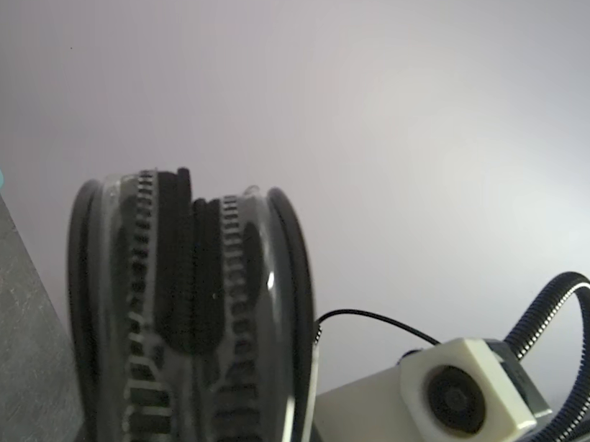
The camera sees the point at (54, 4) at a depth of 70cm.
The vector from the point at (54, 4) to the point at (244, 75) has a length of 34cm.
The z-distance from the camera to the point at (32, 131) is 70cm.
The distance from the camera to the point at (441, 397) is 17cm.
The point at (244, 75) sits 74cm from the camera.
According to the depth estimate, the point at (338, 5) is 74cm from the camera.
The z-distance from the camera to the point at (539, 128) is 78cm.
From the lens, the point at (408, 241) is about 77cm away.
